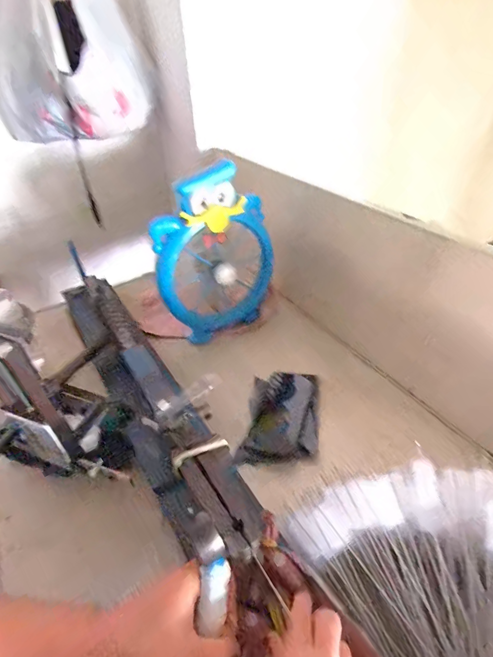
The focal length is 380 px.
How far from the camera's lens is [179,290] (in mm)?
734

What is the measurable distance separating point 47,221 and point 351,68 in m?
1.112

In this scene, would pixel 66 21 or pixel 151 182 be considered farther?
pixel 151 182

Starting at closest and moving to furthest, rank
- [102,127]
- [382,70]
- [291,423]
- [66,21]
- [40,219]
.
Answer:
[291,423] → [66,21] → [102,127] → [40,219] → [382,70]

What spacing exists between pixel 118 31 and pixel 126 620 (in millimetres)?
980

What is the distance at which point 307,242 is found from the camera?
0.710 m

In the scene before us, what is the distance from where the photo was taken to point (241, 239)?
2.300 feet

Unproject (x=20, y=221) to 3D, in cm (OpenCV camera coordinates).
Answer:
(-63.9, -30.3, 107.0)

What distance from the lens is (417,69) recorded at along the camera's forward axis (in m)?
1.457

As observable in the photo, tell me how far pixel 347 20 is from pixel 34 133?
989 mm

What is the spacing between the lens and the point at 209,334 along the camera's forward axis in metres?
0.759

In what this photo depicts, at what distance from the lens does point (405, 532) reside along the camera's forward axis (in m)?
0.361

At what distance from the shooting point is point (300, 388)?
0.614 meters

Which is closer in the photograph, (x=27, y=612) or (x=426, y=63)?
(x=27, y=612)

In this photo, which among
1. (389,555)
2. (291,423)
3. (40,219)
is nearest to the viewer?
(389,555)

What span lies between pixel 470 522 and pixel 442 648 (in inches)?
4.40

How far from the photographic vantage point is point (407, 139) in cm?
164.0

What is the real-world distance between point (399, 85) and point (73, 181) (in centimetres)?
127.1

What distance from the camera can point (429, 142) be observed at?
5.588 ft

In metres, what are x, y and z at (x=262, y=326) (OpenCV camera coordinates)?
(0.032, -0.003, 0.754)

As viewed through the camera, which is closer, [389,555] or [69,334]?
[389,555]

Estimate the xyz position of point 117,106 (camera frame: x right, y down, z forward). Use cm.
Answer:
(-29.5, -50.8, 86.7)

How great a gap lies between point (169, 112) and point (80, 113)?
37.1 centimetres
